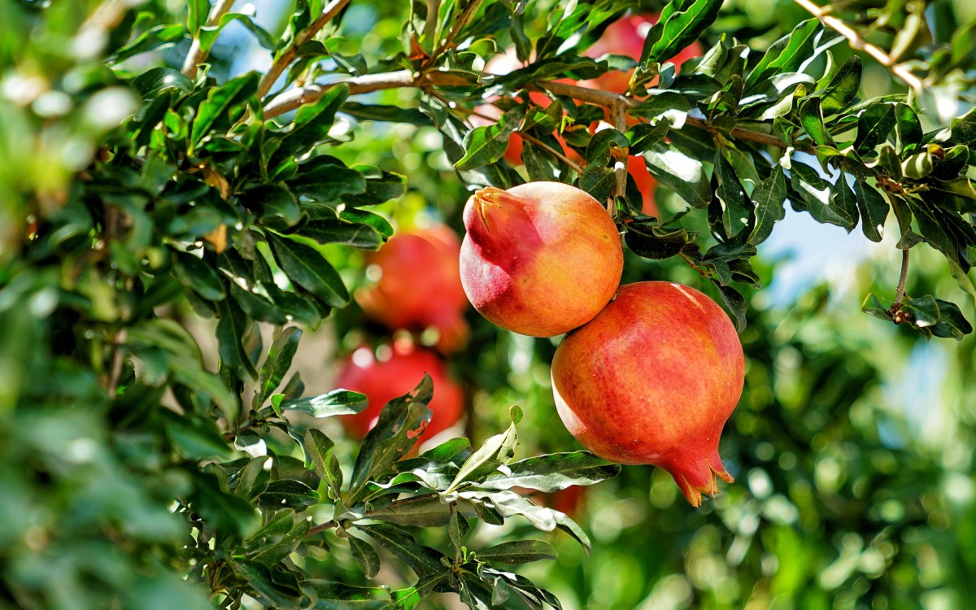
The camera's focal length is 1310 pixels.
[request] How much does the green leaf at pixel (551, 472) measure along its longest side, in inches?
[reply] ~2.3 inches.
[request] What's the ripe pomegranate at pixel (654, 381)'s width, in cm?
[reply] ~7.7 centimeters.
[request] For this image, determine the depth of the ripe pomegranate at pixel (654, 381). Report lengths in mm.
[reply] ~519 millimeters.
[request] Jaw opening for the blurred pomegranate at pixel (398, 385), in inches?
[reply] ~3.2 inches.
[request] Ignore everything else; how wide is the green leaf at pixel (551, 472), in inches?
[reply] ~0.6 inches.
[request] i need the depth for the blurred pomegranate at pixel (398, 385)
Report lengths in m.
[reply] ~0.844 meters.
